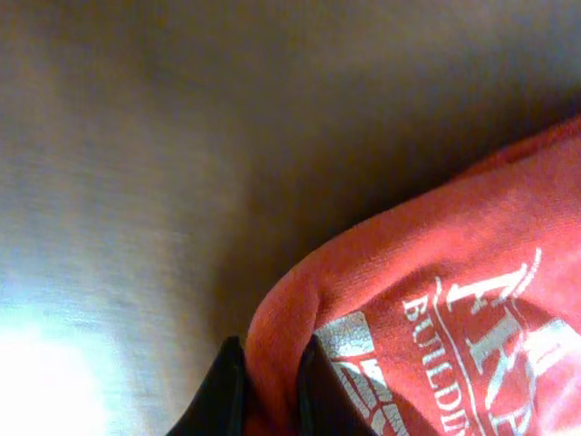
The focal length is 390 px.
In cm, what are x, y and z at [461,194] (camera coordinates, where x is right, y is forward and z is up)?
(5.0, 11.7, 0.7)

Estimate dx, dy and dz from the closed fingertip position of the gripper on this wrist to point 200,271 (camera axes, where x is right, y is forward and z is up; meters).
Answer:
(-0.021, 0.016, 0.018)

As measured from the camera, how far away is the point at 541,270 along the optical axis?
130 mm

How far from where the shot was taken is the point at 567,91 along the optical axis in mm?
152

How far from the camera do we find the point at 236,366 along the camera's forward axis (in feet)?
0.250

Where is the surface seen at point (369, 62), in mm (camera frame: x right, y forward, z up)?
(22, 108, 43)

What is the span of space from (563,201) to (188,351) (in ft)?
0.417

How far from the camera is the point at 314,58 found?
0.100 meters

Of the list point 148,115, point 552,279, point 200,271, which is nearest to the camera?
point 148,115

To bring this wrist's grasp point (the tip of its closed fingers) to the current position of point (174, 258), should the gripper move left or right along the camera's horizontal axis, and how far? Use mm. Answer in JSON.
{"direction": "left", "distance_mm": 27}

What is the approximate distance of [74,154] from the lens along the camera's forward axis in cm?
8.3

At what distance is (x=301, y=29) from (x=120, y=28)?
0.042 m

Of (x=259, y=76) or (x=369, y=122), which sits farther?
(x=369, y=122)

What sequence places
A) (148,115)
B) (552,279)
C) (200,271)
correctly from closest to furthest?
(148,115) < (200,271) < (552,279)

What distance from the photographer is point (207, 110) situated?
0.303 ft

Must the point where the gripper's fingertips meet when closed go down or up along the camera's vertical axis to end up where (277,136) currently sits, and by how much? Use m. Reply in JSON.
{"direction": "up", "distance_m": 0.056}

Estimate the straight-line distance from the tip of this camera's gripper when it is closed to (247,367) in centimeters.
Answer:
1.8

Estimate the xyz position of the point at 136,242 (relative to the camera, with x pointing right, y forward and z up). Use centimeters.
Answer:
(-3.9, 9.8, -0.6)

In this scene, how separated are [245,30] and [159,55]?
2.0 cm

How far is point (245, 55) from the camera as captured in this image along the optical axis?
3.58 inches

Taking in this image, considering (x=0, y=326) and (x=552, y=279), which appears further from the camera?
(x=552, y=279)

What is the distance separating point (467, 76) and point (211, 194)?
0.089 meters

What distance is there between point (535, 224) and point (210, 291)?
0.101 m

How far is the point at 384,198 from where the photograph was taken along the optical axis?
12.9cm

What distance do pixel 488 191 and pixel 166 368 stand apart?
0.111 meters

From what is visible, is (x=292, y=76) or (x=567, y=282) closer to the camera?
(x=292, y=76)

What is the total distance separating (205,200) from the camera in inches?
4.04
